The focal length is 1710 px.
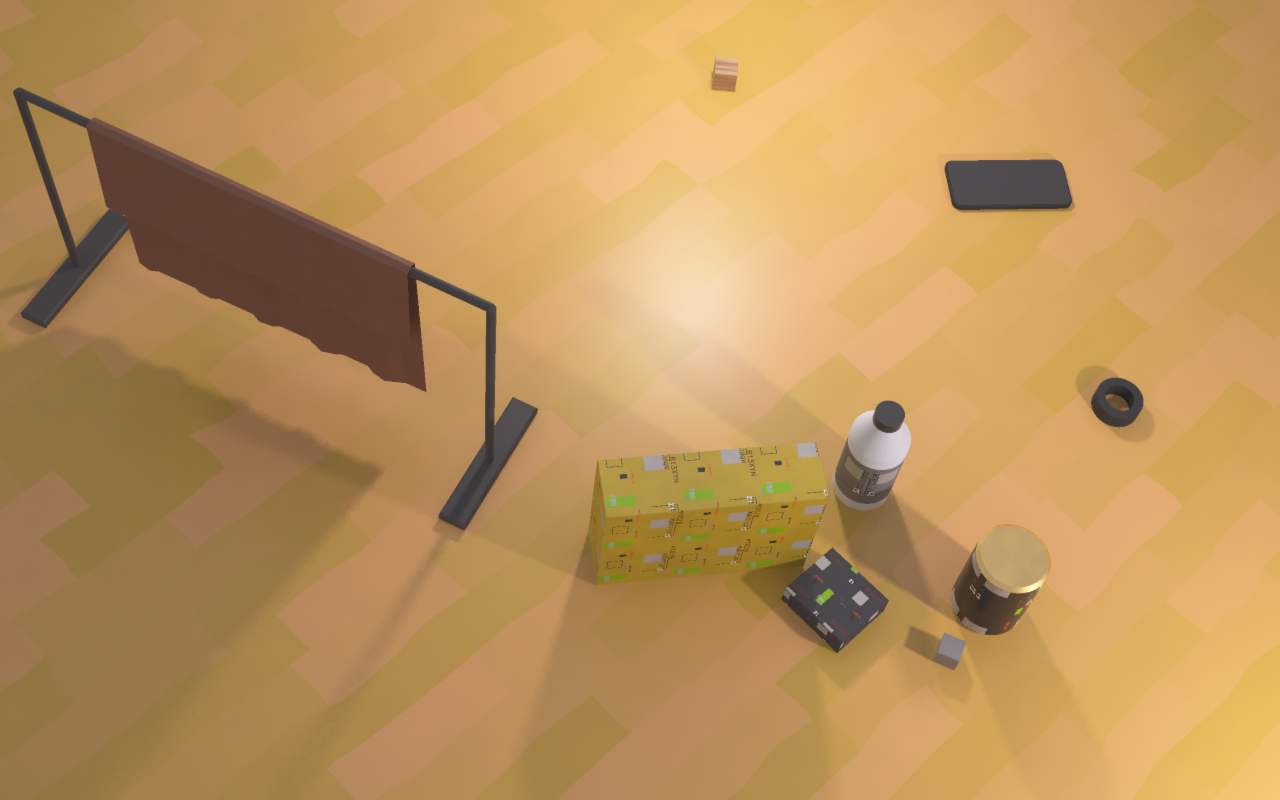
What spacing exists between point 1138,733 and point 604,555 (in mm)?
556

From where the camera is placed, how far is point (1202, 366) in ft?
6.313

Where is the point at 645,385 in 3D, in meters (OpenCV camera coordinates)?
(0.006, -0.016, 1.851)

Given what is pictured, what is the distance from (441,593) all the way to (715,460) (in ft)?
1.015

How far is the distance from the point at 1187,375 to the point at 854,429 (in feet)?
1.472

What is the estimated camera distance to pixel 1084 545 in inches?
70.58

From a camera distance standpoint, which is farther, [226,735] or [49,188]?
[49,188]

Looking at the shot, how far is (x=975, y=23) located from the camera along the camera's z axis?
2171 mm

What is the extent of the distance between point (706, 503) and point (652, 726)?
8.92 inches

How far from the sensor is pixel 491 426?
5.602ft

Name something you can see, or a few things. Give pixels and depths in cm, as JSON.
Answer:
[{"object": "phone", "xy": [1007, 184], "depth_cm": 202.8}, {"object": "block", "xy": [725, 73], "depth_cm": 205.6}]

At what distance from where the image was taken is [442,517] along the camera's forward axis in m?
1.739

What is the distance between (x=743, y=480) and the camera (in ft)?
5.344

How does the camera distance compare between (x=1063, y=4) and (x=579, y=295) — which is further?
(x=1063, y=4)

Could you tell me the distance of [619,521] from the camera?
1606 millimetres

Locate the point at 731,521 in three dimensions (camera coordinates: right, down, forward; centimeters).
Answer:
(8.8, 11.7, 164.0)

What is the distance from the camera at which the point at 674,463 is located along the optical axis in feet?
5.356

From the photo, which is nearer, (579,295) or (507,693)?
(507,693)
